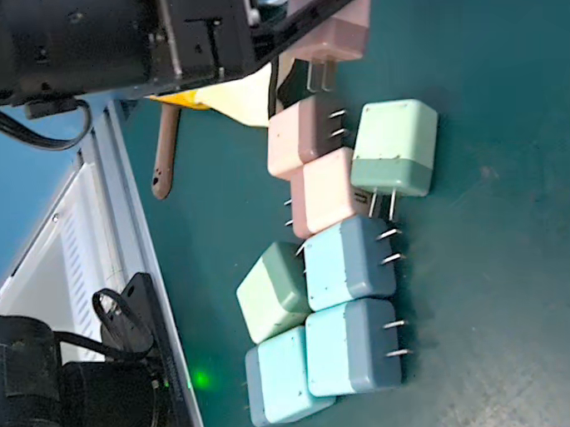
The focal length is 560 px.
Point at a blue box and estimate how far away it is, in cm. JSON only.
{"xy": [348, 274], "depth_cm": 29.9}
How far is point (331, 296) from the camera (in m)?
0.303
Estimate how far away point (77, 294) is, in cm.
54.6
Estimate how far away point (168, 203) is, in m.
0.479
